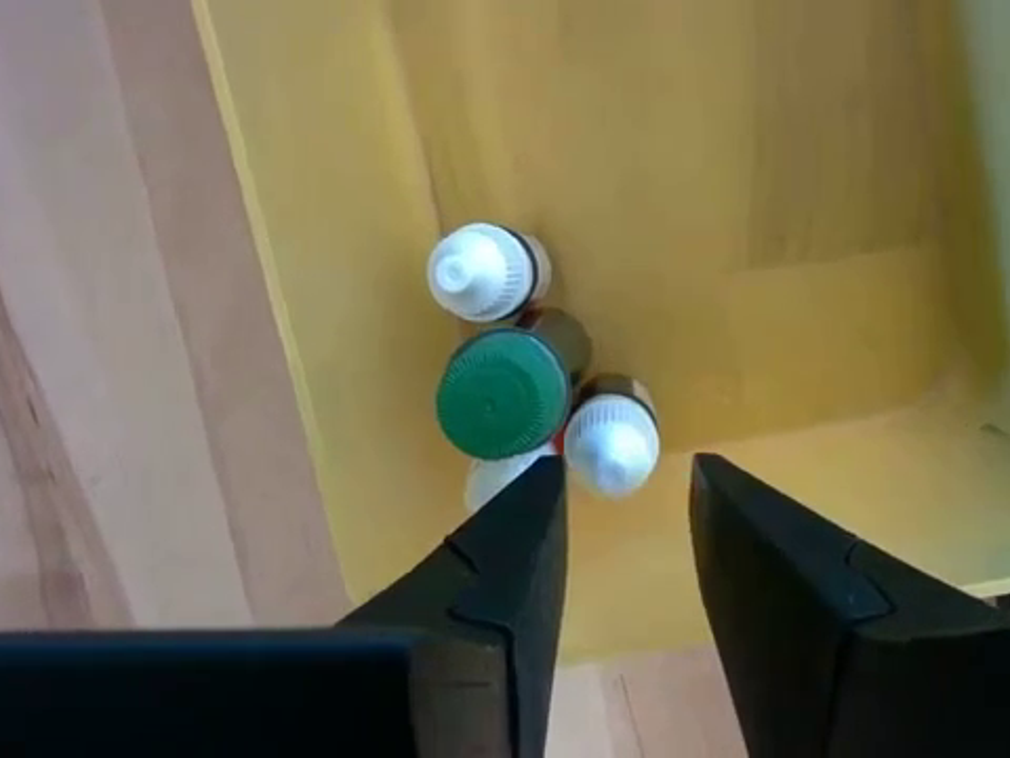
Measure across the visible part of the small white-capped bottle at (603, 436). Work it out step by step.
Physical size ≈ 1.6 cm
Opposite edges: (564, 436), (657, 436)
Apparent size = 657 - 564 = 93 px
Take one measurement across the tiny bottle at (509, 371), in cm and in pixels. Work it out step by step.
Physical size ≈ 1.8 cm
Opposite edges: (491, 331), (543, 444)
Apparent size = sqrt((543 - 491)^2 + (444 - 331)^2) = 124 px
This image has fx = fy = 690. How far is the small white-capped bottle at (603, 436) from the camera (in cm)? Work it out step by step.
Depth = focal length * physical size / apparent size = 690 * 1.6 / 93 = 11.9 cm
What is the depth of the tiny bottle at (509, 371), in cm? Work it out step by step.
Depth = focal length * physical size / apparent size = 690 * 1.8 / 124 = 10.0 cm
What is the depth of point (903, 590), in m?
0.065
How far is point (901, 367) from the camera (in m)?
0.153
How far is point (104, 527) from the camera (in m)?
0.175
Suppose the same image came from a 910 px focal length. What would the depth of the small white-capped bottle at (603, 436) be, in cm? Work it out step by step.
Depth = focal length * physical size / apparent size = 910 * 1.6 / 93 = 15.7 cm
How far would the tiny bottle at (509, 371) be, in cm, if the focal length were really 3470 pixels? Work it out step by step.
Depth = focal length * physical size / apparent size = 3470 * 1.8 / 124 = 50.4 cm
